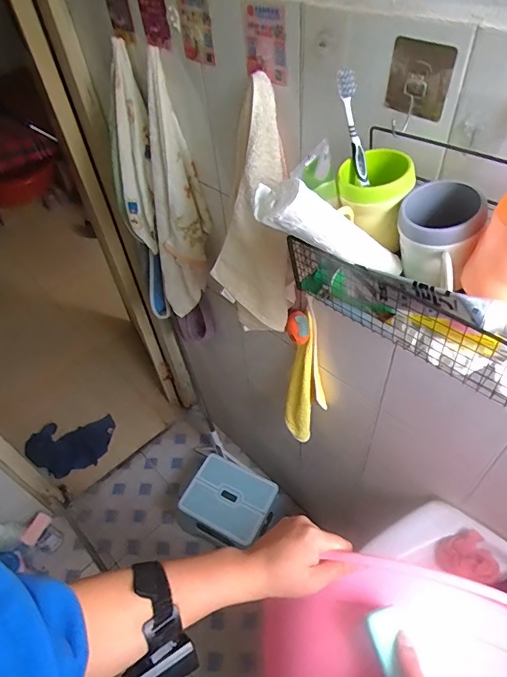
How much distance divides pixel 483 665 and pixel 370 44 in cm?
65.8

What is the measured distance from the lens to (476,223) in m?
0.390

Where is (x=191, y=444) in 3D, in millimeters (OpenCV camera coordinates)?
(-239, 411, 1659)

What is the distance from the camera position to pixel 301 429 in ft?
3.315

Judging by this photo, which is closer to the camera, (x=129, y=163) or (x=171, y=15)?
(x=171, y=15)

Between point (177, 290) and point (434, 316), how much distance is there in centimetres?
68.7

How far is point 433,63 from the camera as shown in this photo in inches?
16.47

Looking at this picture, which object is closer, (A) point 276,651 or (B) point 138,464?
(A) point 276,651

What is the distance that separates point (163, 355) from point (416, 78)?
1.308m

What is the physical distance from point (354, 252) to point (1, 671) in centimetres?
40.9

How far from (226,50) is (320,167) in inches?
14.69

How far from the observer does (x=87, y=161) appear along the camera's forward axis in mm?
1148

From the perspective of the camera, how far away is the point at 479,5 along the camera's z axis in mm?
376

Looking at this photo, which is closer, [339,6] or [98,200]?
[339,6]

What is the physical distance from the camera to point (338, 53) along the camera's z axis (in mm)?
497

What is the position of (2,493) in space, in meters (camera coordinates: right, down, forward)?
(-0.682, 0.420, 1.165)

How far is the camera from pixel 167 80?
0.756m

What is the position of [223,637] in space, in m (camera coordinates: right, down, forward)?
(-0.089, 0.873, 1.252)

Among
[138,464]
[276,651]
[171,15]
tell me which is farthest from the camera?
[138,464]

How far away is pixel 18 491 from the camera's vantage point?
3.926 feet

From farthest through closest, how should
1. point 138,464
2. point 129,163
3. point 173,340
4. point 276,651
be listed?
point 138,464
point 173,340
point 129,163
point 276,651

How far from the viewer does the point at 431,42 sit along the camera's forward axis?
41.0cm

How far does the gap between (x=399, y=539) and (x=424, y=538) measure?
4.4 cm
